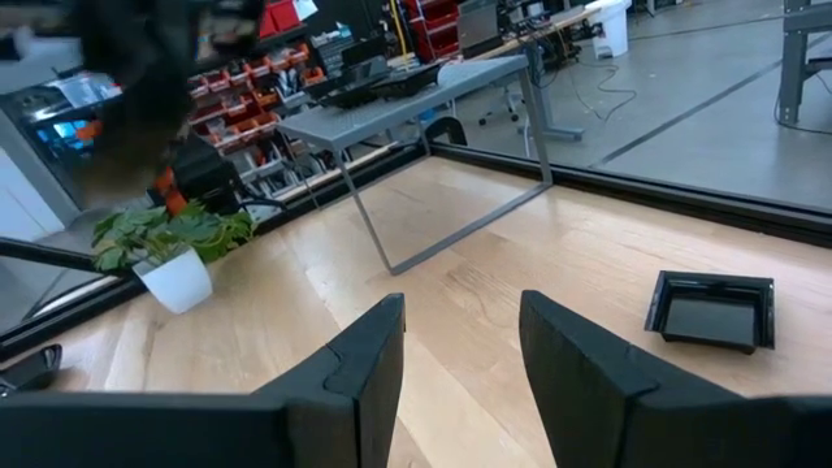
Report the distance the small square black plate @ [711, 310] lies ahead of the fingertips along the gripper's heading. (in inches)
Roughly 5.4 inches
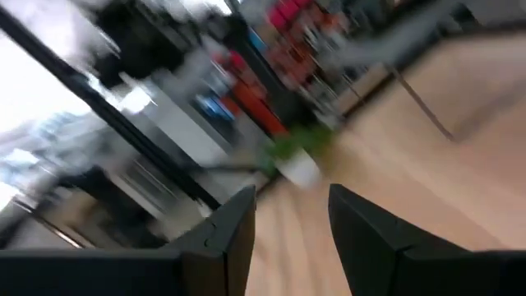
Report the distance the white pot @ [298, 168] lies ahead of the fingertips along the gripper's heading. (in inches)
Roughly 16.0 inches
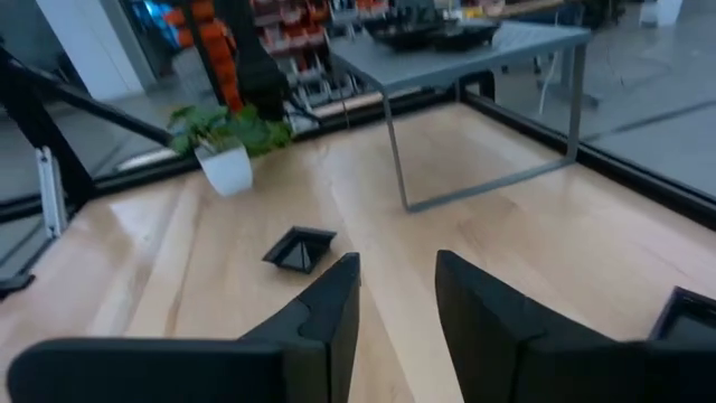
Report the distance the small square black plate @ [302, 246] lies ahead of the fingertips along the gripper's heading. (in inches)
Roughly 10.0 inches
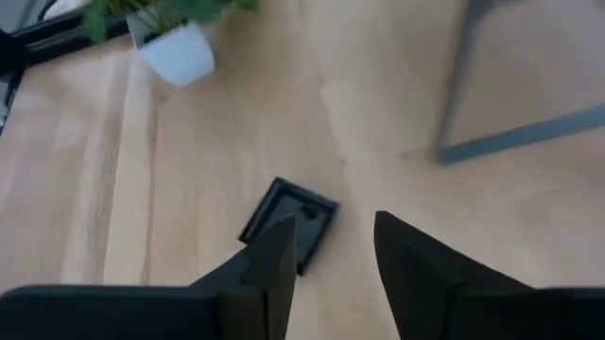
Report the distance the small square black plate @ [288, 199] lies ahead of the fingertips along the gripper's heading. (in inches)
Roughly 5.4 inches
